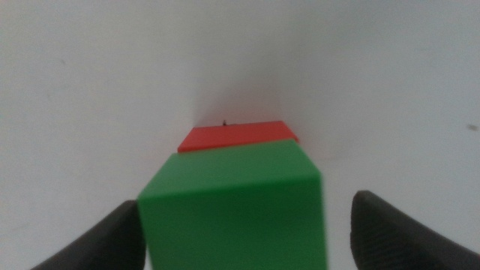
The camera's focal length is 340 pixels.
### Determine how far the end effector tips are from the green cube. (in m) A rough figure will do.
0.02m

